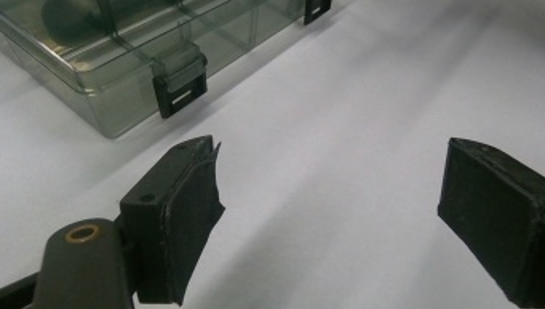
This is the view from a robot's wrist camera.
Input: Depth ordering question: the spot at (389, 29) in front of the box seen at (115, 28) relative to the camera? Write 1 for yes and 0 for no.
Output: 0
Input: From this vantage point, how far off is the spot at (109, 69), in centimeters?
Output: Looks like 13.6 cm.
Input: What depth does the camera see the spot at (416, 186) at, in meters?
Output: I'd say 0.167 m.
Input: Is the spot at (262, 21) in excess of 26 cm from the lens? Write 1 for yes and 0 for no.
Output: 0
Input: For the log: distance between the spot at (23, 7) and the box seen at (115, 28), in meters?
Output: Straight line: 0.042 m.
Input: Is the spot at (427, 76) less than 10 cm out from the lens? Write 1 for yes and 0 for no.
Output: 0
